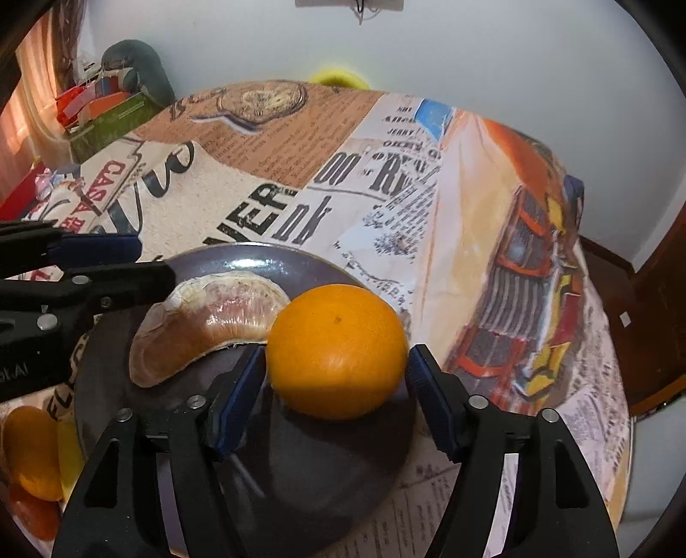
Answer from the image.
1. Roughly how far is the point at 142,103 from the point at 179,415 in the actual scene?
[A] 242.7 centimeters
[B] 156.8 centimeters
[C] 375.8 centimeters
B
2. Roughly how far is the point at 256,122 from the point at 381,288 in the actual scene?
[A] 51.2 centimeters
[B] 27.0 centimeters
B
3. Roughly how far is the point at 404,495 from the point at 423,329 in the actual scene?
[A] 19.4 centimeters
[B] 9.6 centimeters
B
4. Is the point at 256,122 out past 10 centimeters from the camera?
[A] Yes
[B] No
A
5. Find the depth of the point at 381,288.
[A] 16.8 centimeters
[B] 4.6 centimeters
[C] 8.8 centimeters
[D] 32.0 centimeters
A
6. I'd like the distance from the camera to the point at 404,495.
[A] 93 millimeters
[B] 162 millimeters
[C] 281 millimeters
A
